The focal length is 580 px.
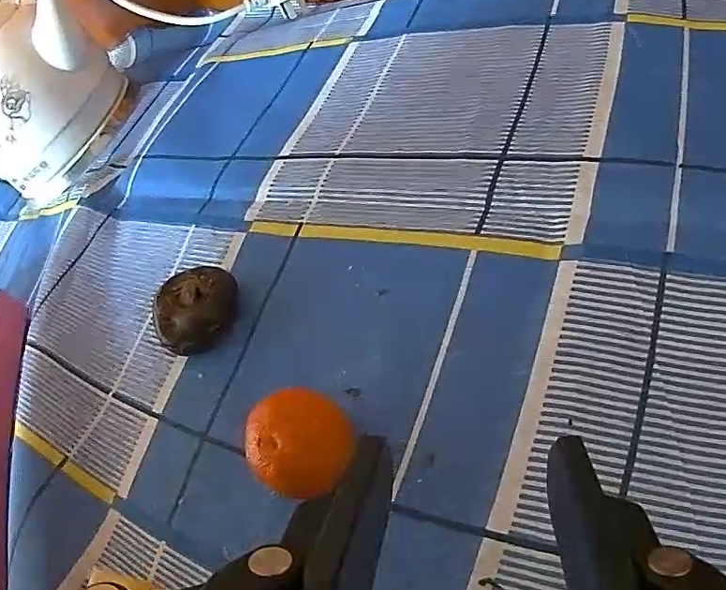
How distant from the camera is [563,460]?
100 mm

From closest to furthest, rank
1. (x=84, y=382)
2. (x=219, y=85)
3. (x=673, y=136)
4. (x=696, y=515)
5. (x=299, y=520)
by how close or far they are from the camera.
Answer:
1. (x=299, y=520)
2. (x=696, y=515)
3. (x=673, y=136)
4. (x=84, y=382)
5. (x=219, y=85)

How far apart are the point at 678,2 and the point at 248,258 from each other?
0.271m

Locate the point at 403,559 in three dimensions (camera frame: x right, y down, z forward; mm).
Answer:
(11, 88, 178)

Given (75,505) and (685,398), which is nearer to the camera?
(685,398)

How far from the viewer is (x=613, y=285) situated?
193mm

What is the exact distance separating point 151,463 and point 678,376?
0.739ft

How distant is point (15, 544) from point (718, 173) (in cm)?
35.7

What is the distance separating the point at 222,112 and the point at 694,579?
38.4cm

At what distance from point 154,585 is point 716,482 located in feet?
0.722

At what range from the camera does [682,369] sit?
16.8 cm

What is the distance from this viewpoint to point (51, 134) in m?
0.423

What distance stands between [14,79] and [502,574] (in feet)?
1.561

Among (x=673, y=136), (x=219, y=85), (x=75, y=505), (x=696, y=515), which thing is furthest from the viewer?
(x=219, y=85)

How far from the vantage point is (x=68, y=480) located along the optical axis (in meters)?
0.249

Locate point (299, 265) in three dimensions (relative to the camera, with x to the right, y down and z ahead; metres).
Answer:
(-0.030, -0.014, 0.270)

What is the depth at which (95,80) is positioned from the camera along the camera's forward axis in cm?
44.0

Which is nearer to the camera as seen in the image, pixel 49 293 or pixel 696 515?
pixel 696 515

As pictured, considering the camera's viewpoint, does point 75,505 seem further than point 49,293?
No

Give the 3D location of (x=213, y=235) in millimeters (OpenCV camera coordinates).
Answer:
(-84, -32, 311)

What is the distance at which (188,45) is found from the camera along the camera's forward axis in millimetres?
503

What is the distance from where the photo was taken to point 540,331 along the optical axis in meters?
0.199

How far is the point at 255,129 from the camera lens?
0.350 metres
